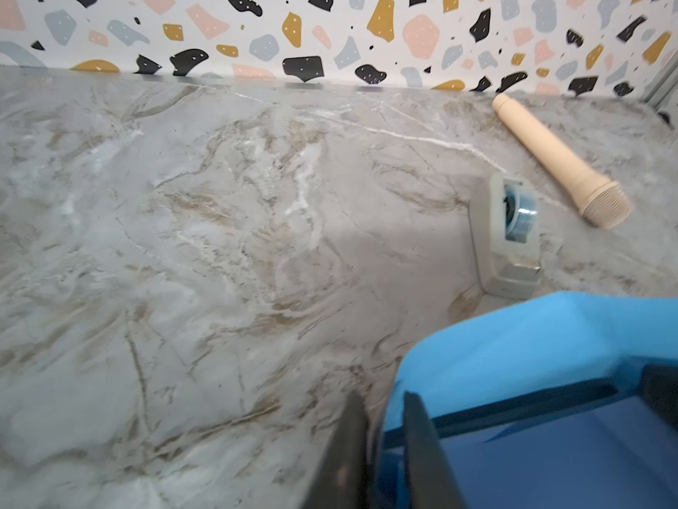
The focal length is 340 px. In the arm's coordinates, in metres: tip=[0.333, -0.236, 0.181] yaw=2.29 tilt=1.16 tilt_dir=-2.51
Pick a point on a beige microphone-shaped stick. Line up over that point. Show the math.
Beige microphone-shaped stick: at (601, 201)
Spot straight below the gripper: (332, 479)
Error right in the image ≈ 0.279 m
Error up in the image ≈ 0.242 m
Image right, in the arm's axes = (cos(yaw), sin(yaw)) = (cos(2.29), sin(2.29)) = (-0.659, 0.752)
Image up, in the arm's axes = (-sin(yaw), cos(yaw)) = (-0.752, -0.659)
Move = error right × image right + error up × image up = 0.279 × (-0.659, 0.752) + 0.242 × (-0.752, -0.659) = (-0.366, 0.050) m
Goal = tip + move = (0.333, -0.236) + (-0.366, 0.050) = (-0.033, -0.186) m
Length of the move = √((-0.366)² + 0.050²) = 0.369 m
Lined up before the move (within 0.02 m)? 0.369 ≥ 0.02, so no
